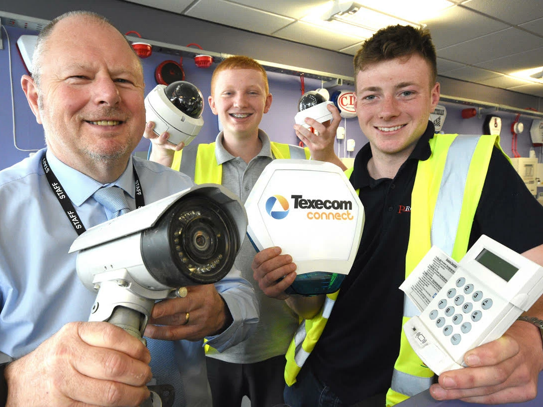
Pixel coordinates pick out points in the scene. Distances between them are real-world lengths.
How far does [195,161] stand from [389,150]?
105cm

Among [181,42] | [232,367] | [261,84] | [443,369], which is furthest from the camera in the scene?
[181,42]

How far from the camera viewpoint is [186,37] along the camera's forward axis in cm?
380

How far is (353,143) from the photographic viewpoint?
5.30 m

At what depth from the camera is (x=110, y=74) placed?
1033 mm

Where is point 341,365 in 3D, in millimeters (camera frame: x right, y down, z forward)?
(260, 607, 1346)

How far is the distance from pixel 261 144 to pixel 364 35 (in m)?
3.22

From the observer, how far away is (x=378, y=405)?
4.18 feet

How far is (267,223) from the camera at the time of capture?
1.13 metres

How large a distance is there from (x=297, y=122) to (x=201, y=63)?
2.09 metres

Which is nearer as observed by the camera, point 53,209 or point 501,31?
point 53,209

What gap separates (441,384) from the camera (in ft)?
2.56

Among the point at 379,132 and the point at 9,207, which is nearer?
the point at 9,207

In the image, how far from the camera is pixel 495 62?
6.01m

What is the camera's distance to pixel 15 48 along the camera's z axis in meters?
2.79

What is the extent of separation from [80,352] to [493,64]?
286 inches

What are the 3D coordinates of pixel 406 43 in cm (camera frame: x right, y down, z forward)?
(54, -65, 146)

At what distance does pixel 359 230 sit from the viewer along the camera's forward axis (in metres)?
1.18

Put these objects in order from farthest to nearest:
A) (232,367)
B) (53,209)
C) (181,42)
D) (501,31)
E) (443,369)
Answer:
(501,31) > (181,42) > (232,367) > (53,209) > (443,369)

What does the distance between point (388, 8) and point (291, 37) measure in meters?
1.19

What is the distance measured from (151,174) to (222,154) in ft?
2.23

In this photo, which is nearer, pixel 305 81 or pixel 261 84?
pixel 261 84

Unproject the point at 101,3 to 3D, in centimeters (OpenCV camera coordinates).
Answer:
(-160, -188, 323)
